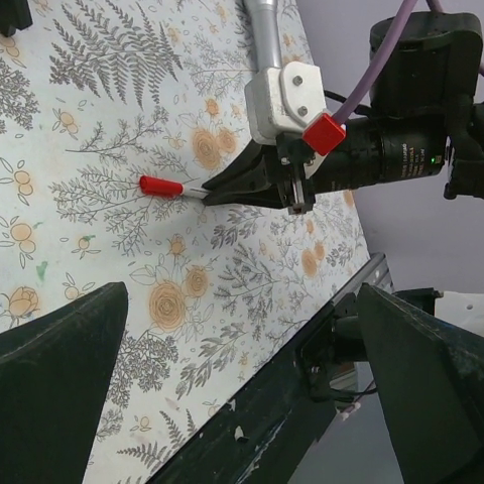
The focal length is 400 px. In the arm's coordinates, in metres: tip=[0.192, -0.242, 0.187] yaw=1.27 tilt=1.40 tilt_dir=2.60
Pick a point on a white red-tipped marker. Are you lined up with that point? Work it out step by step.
White red-tipped marker: at (151, 186)
Going straight down, the gripper lands at: (28, 336)
Offset right in the image ≈ 0.067 m
Offset up in the image ≈ 0.133 m
Image right, in the arm's axes = (cos(yaw), sin(yaw)) = (cos(1.27), sin(1.27)) = (0.296, 0.955)
Image up, in the arm's axes = (-sin(yaw), cos(yaw)) = (-0.955, 0.296)
Move = offset right × image right + offset up × image up = 0.067 × (0.296, 0.955) + 0.133 × (-0.955, 0.296) = (-0.107, 0.103) m
Goal = tip + move = (0.192, -0.242) + (-0.107, 0.103) = (0.085, -0.139) m
Distance to move = √((-0.107)² + 0.103²) = 0.149 m
Lined up (within 0.02 m)? 0.149 ≥ 0.02, so no
